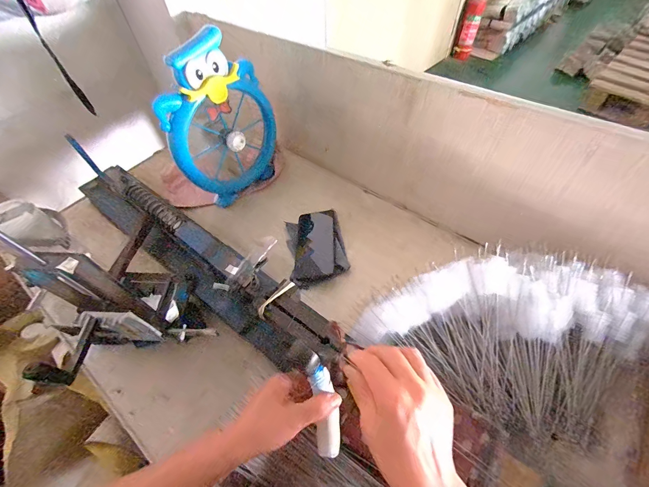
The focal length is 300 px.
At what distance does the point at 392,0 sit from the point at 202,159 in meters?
1.837

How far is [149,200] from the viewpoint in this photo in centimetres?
54.2

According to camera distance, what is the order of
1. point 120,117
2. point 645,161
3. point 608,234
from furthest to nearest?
point 120,117 → point 608,234 → point 645,161

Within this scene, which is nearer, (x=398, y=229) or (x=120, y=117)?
(x=398, y=229)

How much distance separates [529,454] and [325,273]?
1.285 feet

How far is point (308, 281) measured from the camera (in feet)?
1.834

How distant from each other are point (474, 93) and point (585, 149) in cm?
16.1

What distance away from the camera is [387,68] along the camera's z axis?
48.5 cm

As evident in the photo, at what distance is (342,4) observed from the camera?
5.284 feet

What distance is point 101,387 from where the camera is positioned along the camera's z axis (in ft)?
1.528

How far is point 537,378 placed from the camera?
0.401m

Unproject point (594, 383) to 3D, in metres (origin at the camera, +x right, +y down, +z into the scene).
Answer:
(0.357, 0.185, 0.398)

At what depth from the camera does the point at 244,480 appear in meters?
0.386

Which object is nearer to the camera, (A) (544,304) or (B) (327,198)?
(A) (544,304)

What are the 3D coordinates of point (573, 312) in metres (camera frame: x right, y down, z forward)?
(0.322, 0.089, 0.389)

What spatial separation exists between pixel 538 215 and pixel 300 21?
133.6 cm

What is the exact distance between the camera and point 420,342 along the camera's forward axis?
0.418 metres

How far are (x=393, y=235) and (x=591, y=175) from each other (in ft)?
1.081

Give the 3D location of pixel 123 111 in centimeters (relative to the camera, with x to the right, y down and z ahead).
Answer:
(-74.6, -49.0, 111.6)

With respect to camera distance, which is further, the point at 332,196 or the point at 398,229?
the point at 332,196

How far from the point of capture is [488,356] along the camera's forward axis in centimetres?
40.4

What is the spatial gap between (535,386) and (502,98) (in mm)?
393

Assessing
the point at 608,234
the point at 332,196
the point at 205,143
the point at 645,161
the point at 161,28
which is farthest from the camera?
the point at 161,28
